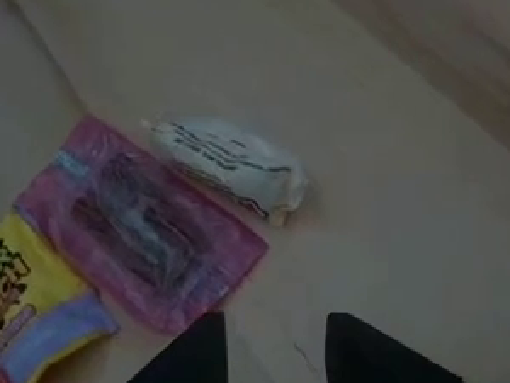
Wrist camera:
**Does the pink packet at 150,240 fit in 0.1 m of space side to side?**
Yes.

**Depth estimate for the pink packet at 150,240, please.**
I'd estimate 0.220 m.

